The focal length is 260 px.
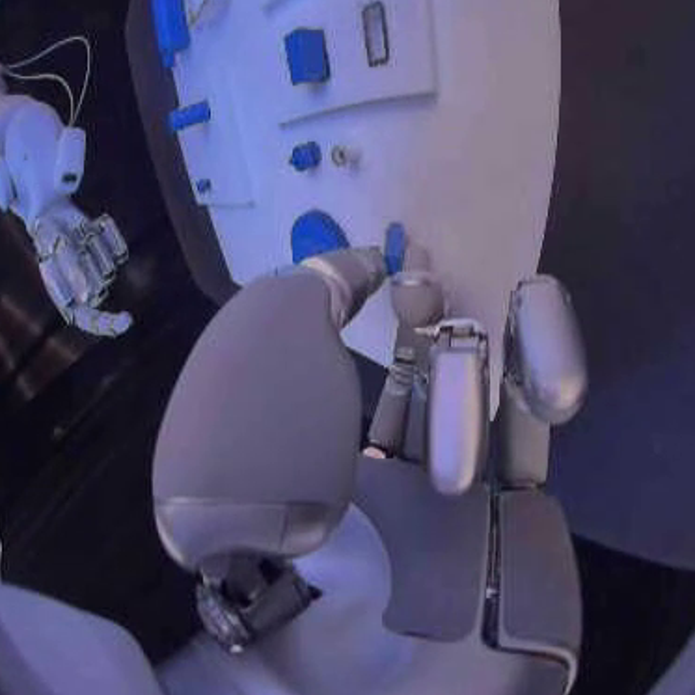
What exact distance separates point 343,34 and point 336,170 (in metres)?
0.067

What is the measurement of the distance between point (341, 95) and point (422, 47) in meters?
0.048

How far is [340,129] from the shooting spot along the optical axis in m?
0.124

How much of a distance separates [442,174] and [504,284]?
5.6cm

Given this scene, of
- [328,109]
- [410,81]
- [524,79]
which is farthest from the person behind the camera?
[328,109]

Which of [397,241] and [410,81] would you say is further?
[397,241]

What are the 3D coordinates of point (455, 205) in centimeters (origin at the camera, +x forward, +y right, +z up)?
(10.9, 5.4, 5.6)

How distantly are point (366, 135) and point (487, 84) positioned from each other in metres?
0.068

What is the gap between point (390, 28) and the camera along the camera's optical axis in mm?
72

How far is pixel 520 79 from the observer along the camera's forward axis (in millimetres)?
59

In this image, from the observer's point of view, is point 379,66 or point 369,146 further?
point 369,146

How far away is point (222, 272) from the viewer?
40.3cm

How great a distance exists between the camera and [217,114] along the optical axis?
17.4cm

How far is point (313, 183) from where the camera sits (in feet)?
0.523

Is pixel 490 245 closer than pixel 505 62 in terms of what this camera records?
No

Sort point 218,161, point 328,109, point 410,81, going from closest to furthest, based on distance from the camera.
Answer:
point 410,81 < point 328,109 < point 218,161

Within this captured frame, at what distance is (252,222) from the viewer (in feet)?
0.789

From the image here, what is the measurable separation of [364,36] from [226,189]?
202 millimetres

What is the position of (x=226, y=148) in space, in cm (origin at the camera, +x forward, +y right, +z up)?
(19.1, -11.8, 14.8)

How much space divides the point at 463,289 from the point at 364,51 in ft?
0.378

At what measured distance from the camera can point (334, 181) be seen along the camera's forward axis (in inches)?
5.82

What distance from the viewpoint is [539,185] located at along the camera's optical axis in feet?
0.257

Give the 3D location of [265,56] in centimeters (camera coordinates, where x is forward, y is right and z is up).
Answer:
(11.6, -5.7, 15.2)
